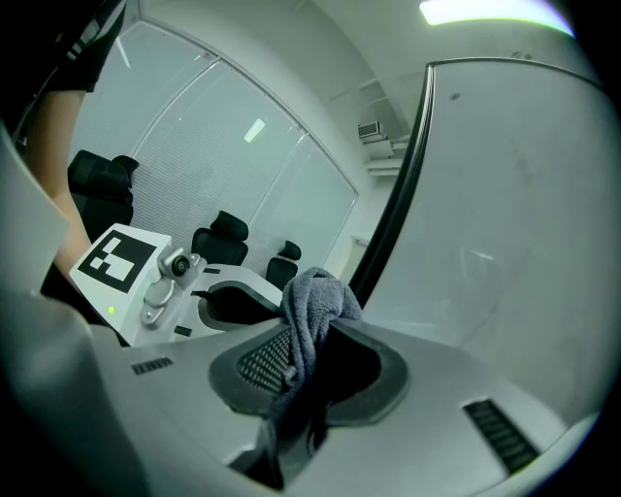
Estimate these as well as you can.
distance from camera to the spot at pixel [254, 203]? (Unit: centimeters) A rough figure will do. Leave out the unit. 123
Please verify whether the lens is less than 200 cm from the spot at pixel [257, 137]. Yes.
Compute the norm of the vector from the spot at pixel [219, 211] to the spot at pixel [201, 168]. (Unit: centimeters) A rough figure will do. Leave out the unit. 37
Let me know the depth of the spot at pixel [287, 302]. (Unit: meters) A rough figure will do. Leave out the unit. 0.09
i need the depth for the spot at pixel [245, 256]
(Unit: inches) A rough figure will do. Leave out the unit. 49
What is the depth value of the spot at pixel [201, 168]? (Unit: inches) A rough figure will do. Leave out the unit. 35
